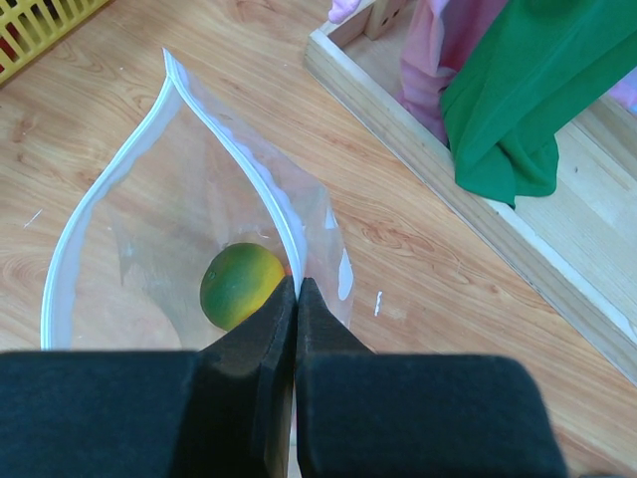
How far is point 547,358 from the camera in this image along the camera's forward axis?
1.358 feet

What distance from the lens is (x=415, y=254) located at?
0.421 meters

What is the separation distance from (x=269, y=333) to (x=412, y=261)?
34.8cm

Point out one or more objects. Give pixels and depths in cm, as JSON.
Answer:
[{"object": "green-yellow fruit", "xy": [242, 285], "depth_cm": 29.1}]

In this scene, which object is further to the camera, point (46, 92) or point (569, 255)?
point (569, 255)

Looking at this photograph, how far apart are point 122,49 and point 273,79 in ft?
0.557

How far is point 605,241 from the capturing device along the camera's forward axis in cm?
46.2

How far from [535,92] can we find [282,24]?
0.305 m

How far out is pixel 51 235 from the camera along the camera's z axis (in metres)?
0.364

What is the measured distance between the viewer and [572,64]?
31.7 centimetres

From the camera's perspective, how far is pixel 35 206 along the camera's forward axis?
1.210 ft

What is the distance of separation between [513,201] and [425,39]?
194 mm

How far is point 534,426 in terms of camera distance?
30 mm

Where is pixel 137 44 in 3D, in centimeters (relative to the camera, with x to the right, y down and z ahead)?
(-20.1, -21.8, 43.4)

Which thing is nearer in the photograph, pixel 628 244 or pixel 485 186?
pixel 485 186

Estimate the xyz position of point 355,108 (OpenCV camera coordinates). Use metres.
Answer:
(0.046, -0.147, 0.443)

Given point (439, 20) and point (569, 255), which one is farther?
point (569, 255)

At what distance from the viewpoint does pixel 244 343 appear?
0.273 feet
